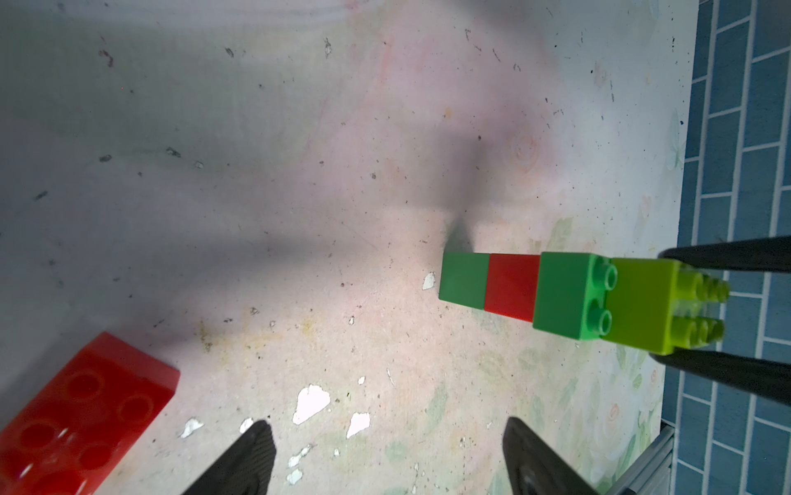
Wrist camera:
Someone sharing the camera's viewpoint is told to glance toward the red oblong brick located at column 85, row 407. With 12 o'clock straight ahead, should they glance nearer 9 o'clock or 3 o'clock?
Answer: 9 o'clock
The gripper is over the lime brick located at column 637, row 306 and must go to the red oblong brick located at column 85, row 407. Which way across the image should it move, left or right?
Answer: left
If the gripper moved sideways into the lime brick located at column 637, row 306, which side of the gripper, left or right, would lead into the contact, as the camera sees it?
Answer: right
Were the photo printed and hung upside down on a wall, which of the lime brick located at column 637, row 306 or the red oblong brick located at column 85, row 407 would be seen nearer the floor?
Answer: the lime brick
